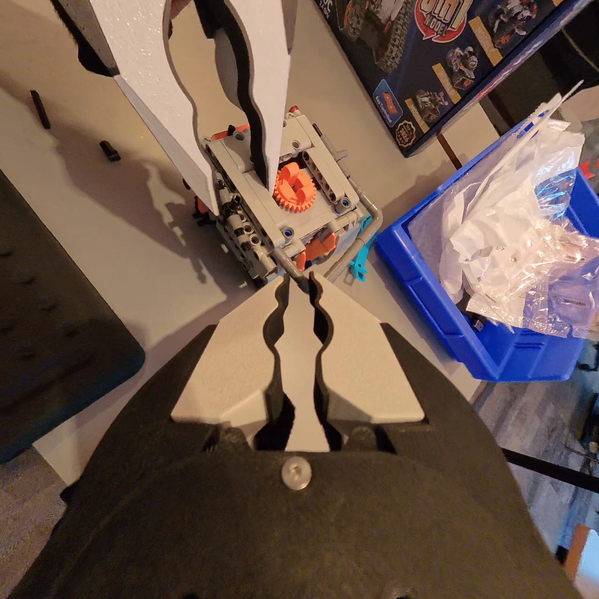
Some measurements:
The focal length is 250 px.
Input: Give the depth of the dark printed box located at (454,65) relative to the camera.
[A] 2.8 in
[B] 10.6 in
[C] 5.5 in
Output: [B] 10.6 in
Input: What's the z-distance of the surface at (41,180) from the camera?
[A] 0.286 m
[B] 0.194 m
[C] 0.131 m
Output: [B] 0.194 m
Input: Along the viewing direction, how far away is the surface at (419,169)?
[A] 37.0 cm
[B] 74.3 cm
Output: [A] 37.0 cm
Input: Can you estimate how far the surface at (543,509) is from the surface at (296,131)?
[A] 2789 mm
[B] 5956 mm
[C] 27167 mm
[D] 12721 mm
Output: [A] 2789 mm
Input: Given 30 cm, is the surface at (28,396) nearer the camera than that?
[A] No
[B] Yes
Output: [B] Yes
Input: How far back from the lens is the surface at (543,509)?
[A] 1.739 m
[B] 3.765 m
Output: [A] 1.739 m
